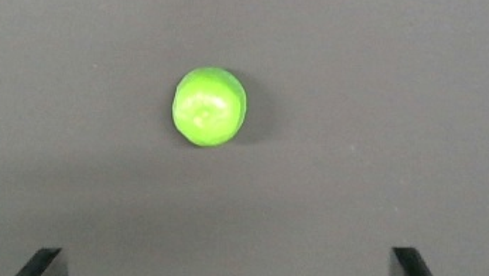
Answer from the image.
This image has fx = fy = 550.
[request] Give your best guess for how wide the apple at x=209, y=106 is. In mm, please. No need to be exact. Say it as you would aloud.
[reply] seventy-four millimetres
